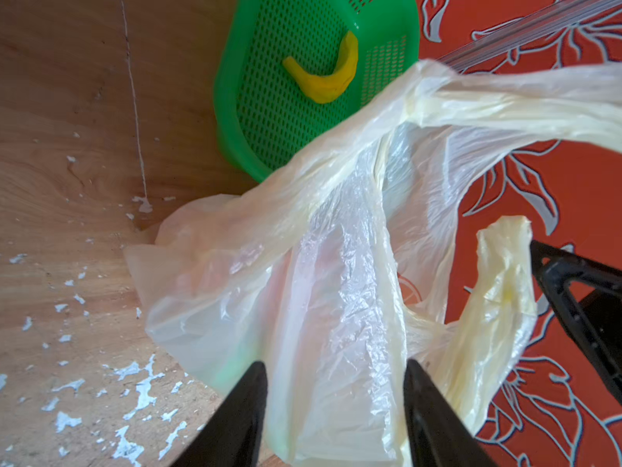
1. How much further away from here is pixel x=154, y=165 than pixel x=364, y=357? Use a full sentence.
In this image, pixel x=154, y=165 is behind pixel x=364, y=357 by roughly 86 mm.
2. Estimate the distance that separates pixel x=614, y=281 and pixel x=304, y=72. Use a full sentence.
From pixel x=614, y=281 to pixel x=304, y=72 it is 352 mm.
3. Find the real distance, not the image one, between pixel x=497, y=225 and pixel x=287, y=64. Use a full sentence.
distance from pixel x=497, y=225 to pixel x=287, y=64 is roughly 301 mm
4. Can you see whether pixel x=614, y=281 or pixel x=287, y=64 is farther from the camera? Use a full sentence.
In terms of distance to the camera, between pixel x=614, y=281 and pixel x=287, y=64 the larger belongs to pixel x=287, y=64.
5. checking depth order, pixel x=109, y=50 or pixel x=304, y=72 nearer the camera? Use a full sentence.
Comparing pixel x=109, y=50 and pixel x=304, y=72, the smaller distance from the camera belongs to pixel x=109, y=50.
